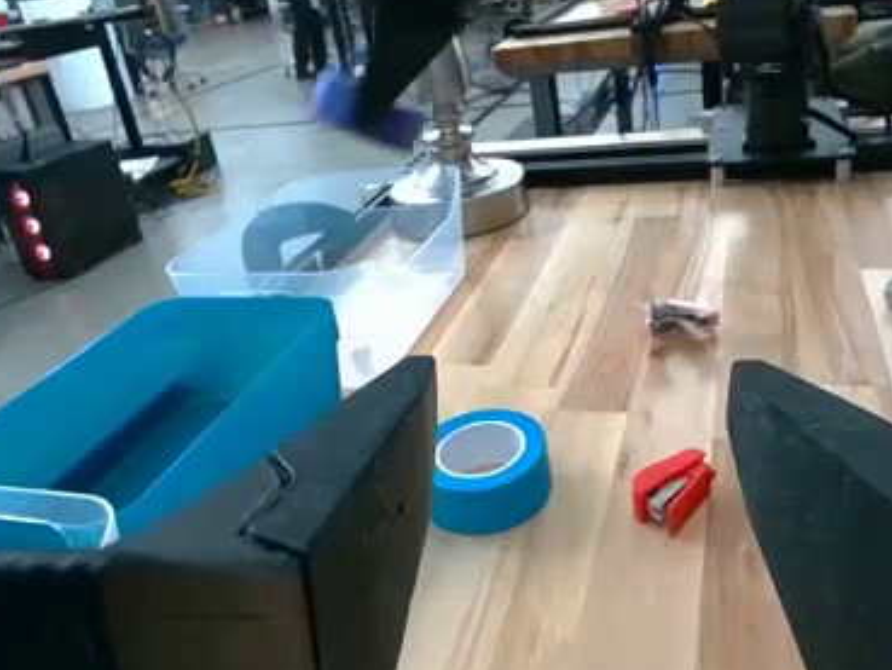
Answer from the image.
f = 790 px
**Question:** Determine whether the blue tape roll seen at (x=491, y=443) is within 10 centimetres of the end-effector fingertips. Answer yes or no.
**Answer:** no

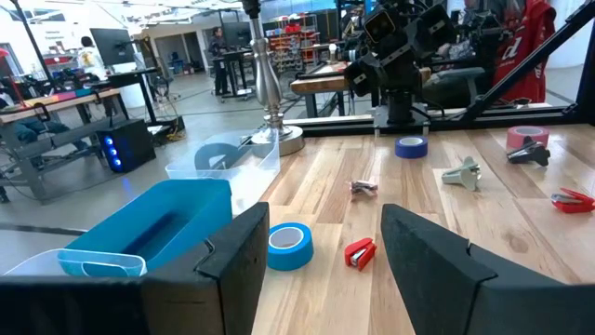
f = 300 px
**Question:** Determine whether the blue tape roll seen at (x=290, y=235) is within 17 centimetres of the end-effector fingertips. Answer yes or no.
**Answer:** no

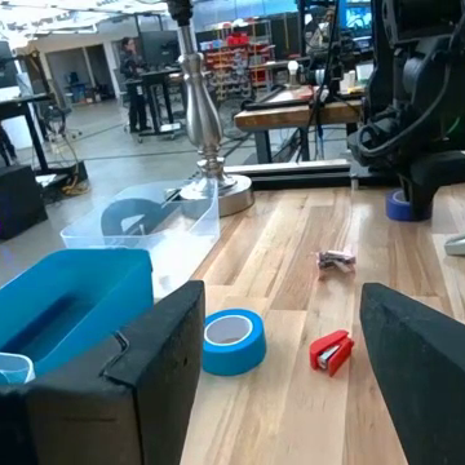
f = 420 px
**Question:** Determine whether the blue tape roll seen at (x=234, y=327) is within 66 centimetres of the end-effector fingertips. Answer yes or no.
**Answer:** yes

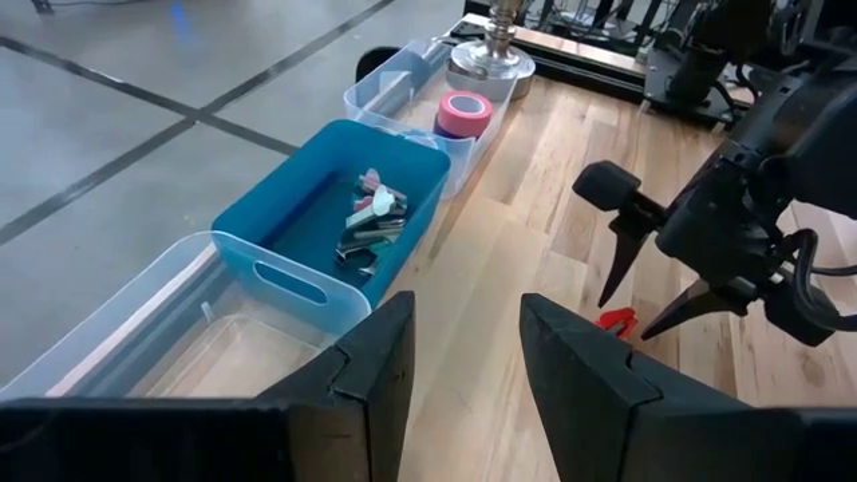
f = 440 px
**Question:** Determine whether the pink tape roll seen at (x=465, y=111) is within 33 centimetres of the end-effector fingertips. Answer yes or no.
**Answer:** no

